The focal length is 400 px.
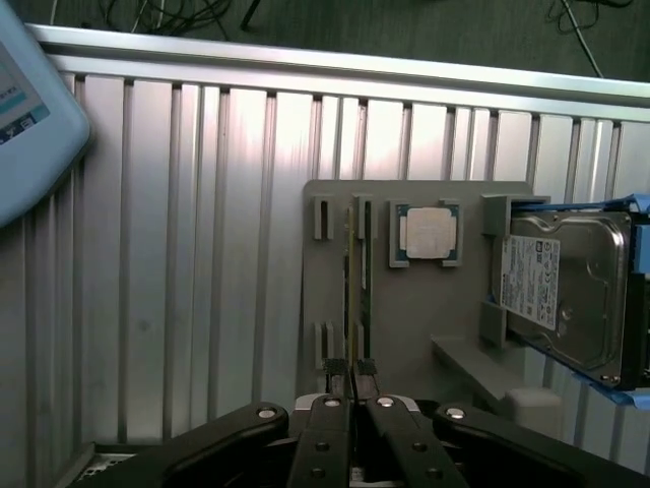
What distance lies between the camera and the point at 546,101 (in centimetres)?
36.1

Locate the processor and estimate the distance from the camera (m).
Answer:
[425,232], 0.340 m

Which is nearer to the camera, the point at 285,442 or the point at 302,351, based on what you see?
the point at 285,442

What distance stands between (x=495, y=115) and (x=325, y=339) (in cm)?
25.3

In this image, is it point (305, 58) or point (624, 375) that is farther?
point (305, 58)

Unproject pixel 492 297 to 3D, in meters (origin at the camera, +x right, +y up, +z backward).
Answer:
(0.151, -0.044, -0.359)

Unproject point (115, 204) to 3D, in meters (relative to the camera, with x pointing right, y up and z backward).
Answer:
(-0.179, 0.038, -0.340)

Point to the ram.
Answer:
[351,285]

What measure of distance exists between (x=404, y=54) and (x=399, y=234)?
102.6cm

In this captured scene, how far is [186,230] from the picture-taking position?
1.137ft

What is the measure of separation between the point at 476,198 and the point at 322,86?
168 millimetres

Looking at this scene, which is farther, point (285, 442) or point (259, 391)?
point (259, 391)

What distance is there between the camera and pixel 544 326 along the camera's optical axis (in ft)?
0.912

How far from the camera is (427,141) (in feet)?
1.166

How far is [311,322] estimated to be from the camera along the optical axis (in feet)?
1.160

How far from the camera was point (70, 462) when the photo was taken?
32.4 centimetres

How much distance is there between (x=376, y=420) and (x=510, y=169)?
32.8 centimetres

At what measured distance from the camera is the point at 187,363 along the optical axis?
355 millimetres

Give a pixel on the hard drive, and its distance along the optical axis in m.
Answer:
(569, 290), 0.254 m

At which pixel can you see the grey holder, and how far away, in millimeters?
[327,285], 351 millimeters

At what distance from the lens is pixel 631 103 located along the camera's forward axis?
14.50 inches
